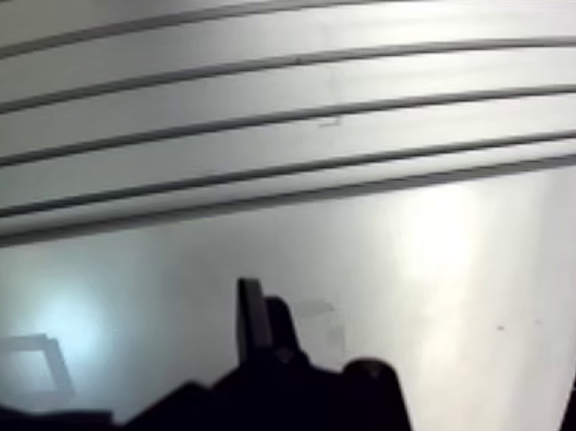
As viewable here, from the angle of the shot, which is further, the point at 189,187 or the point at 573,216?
the point at 573,216

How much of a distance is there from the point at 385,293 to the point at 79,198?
322 millimetres

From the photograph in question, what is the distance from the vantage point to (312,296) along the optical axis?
0.582 metres

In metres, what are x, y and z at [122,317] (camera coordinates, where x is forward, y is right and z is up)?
(0.560, -0.164, -0.103)

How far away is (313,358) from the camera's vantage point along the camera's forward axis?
2.017 feet

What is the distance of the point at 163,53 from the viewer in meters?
0.478

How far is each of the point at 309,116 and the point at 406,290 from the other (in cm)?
21.3

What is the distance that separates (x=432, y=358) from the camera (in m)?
0.648

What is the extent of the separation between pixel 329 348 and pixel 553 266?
0.279 meters

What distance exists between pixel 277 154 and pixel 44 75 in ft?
0.724

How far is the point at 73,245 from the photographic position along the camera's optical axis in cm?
52.2

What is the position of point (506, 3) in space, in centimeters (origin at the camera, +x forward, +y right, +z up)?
(51.0, 21.7, 20.2)

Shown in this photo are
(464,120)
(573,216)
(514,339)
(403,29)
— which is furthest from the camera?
(514,339)

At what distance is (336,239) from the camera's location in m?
0.566

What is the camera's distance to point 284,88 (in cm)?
50.9

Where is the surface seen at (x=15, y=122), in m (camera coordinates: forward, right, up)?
(0.477, -0.241, 0.086)

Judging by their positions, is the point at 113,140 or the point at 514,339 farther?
the point at 514,339

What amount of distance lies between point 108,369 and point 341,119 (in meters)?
0.350

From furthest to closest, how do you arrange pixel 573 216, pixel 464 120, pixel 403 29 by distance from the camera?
pixel 573 216 > pixel 464 120 > pixel 403 29

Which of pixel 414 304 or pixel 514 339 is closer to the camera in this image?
pixel 414 304

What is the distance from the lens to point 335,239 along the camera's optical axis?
22.29 inches

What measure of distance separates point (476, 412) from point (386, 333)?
204 mm

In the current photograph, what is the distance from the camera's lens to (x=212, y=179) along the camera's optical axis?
0.535m
